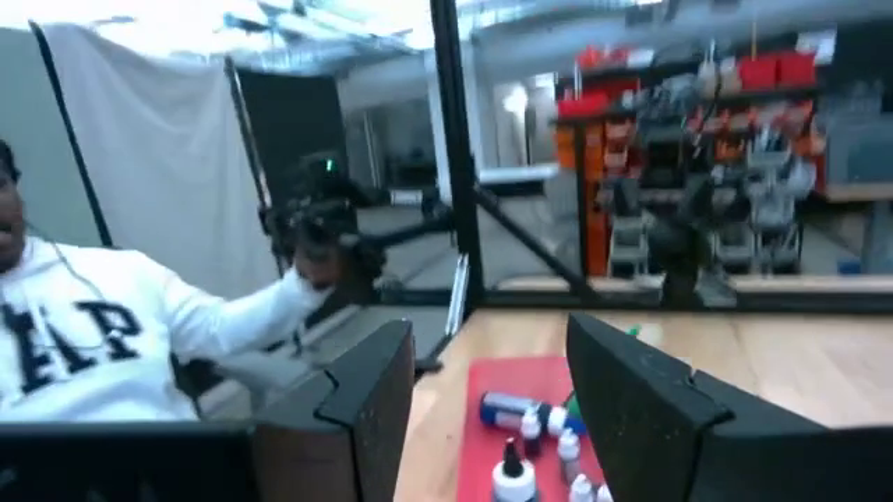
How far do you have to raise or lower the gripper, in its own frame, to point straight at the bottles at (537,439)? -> 11.1in down
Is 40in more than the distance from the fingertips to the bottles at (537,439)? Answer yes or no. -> Yes
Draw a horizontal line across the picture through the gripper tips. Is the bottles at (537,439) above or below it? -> Below
